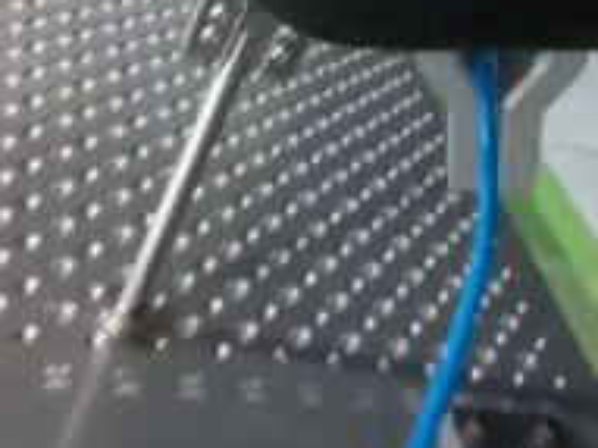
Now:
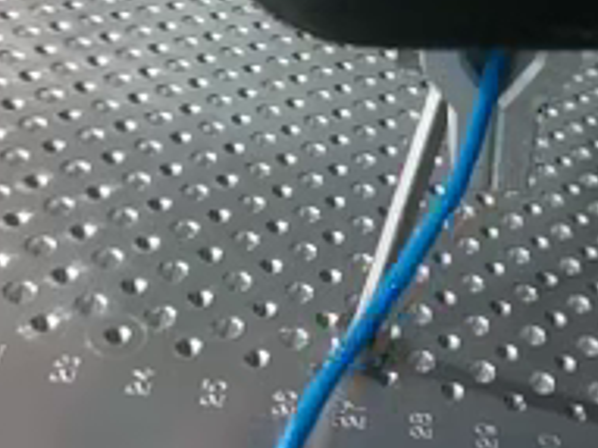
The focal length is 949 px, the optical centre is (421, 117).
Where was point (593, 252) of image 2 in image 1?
[336, 216]
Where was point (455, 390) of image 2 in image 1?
[220, 351]
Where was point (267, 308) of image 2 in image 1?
[26, 285]
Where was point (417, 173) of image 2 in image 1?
[199, 149]
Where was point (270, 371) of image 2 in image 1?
[40, 346]
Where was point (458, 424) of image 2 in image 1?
[224, 383]
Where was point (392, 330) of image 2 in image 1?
[157, 299]
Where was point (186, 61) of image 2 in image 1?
out of view
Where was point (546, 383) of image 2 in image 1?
[301, 338]
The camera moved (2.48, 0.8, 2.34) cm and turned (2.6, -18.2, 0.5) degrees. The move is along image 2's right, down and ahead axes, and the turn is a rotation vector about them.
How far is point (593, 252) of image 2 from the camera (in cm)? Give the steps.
In image 1: (336, 216)
Lens distortion: small
Without the rotation = (336, 216) rotated by (-2.6, 18.2, -0.5) degrees = (643, 262)
Shift in x = 643 − 593 = 50 px
Pixels from centre = 643 − 421 = 222 px
Depth = (focal length × move right − pixels from centre × move ahead) ÷ shift = (949 × 2.48 − 222 × 2.34) ÷ 50 = (2353.52 − 519.48) ÷ 50 = 1834.04 ÷ 50 = 36.7 cm
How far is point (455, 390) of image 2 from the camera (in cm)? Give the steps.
In image 1: (220, 351)
Lens distortion: small
Without the rotation = (220, 351) rotated by (-2.6, 18.2, -0.5) degrees = (526, 394)
Shift in x = 526 − 455 = 71 px
Pixels from centre = 526 − 421 = 105 px
Depth = (focal length × move right − pixels from centre × move ahead) ÷ shift = (949 × 2.48 − 105 × 2.34) ÷ 71 = (2353.52 − 245.7) ÷ 71 = 2107.82 ÷ 71 = 29.7 cm
